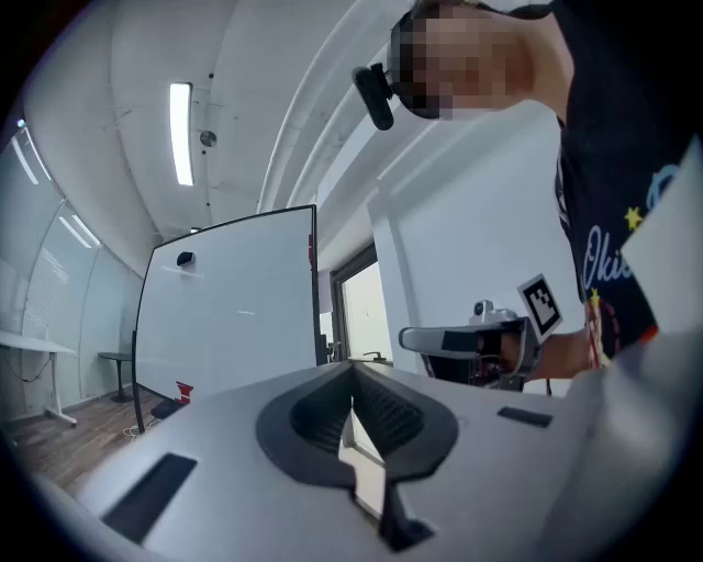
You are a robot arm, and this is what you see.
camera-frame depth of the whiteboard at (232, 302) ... 59.0 centimetres
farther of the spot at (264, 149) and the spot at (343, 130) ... the spot at (264, 149)
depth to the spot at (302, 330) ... 55.1 centimetres
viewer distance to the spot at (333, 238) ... 112.1 centimetres
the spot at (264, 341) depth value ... 54.3 centimetres
